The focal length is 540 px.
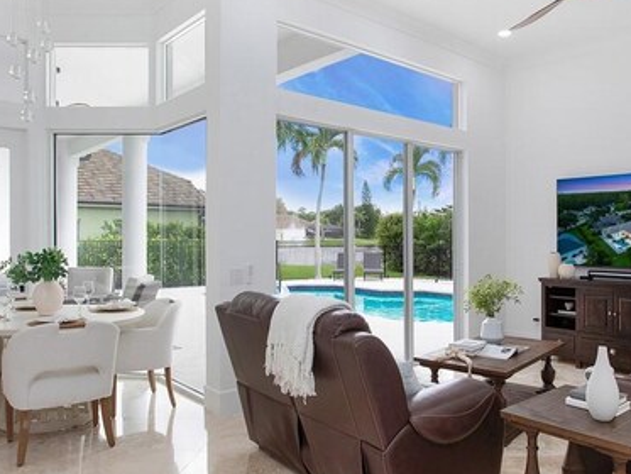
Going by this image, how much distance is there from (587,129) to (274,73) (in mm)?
3472

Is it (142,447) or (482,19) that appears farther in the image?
(482,19)

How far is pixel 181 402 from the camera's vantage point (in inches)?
174

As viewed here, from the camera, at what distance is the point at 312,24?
4.50m

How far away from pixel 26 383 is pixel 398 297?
325cm

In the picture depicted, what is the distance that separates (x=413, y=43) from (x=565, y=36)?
1635 millimetres

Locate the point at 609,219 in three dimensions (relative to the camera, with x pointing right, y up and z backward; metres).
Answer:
(3.01, 0.18, -5.14)

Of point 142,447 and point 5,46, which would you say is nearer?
point 142,447

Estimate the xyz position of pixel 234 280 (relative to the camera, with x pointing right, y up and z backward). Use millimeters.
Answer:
(-570, -312, -4085)

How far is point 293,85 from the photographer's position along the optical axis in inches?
177

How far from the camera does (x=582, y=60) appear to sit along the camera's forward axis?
18.0 feet

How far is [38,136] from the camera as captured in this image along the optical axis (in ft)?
17.4

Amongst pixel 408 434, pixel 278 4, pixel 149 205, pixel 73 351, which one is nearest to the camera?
pixel 408 434

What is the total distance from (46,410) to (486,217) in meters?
4.48

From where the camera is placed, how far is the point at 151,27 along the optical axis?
5157mm

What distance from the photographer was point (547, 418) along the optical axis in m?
2.06

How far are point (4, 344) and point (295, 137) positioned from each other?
2479 mm

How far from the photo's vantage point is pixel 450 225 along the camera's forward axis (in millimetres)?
5849

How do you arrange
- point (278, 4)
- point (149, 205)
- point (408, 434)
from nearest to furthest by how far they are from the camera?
point (408, 434)
point (278, 4)
point (149, 205)

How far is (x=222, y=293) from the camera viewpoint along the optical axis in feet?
13.3

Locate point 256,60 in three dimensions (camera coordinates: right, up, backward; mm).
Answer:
(-429, 1342, -4170)

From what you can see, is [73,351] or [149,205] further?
[149,205]

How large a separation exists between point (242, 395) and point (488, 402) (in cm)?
152
